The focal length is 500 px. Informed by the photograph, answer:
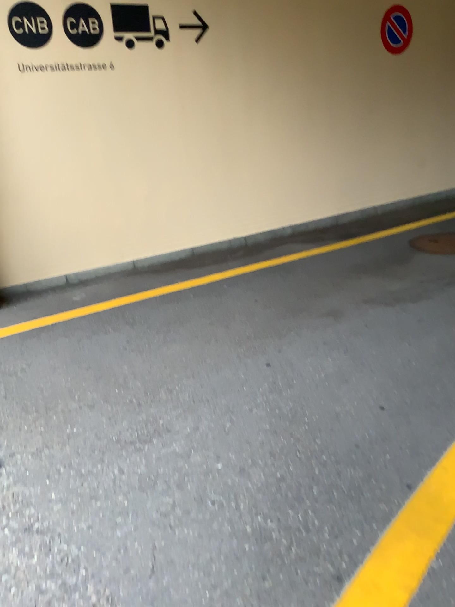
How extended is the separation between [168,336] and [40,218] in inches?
71.8

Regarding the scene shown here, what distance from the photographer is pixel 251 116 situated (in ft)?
16.4

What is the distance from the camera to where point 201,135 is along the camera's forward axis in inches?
189

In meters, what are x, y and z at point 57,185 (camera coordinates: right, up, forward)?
(-1.44, 0.95, 4.26)

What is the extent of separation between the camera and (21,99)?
3963 mm

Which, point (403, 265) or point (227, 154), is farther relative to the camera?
point (227, 154)

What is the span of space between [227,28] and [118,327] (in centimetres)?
303

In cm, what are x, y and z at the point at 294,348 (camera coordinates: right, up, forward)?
(40, -30, 294)

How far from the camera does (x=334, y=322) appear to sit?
10.7ft

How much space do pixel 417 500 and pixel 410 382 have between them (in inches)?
33.0

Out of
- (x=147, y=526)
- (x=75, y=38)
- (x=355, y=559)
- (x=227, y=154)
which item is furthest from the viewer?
(x=227, y=154)

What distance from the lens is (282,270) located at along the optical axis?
4.47 m

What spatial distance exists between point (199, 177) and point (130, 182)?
704mm

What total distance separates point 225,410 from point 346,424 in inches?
22.1

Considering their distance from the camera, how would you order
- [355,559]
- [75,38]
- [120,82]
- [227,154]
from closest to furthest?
[355,559], [75,38], [120,82], [227,154]

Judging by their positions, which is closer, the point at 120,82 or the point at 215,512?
the point at 215,512

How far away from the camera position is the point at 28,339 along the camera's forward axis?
3.36 metres

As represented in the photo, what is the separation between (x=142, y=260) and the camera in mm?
4812

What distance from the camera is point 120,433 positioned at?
226 cm

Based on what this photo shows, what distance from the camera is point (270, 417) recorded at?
2.29 meters

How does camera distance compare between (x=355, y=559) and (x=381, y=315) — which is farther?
(x=381, y=315)

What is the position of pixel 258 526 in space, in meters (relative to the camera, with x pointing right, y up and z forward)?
(0.11, -0.78, 1.70)

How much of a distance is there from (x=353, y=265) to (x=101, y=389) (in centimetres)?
262
